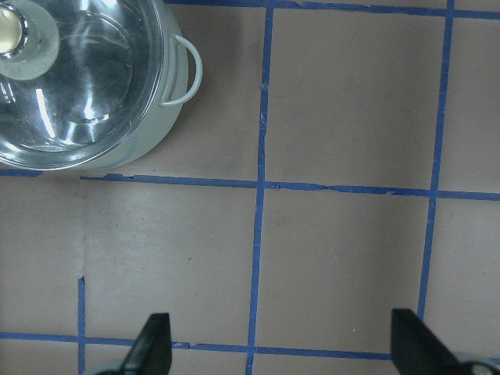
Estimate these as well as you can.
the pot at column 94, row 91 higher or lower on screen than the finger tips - higher
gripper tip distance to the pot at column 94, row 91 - 348 mm
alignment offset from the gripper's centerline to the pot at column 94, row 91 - left: 189 mm / up: 140 mm
